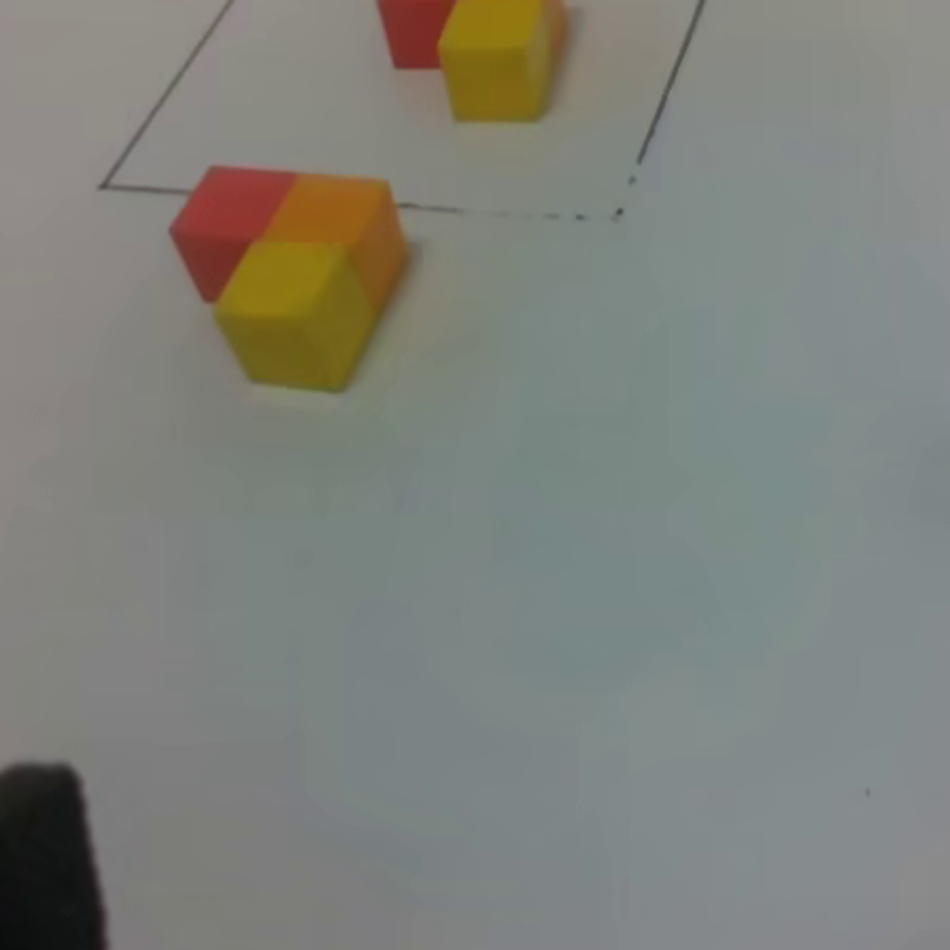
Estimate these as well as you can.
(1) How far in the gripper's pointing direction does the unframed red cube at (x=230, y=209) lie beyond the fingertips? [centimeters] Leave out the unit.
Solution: 42.1
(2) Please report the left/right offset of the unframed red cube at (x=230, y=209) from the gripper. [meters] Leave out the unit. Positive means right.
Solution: -0.121
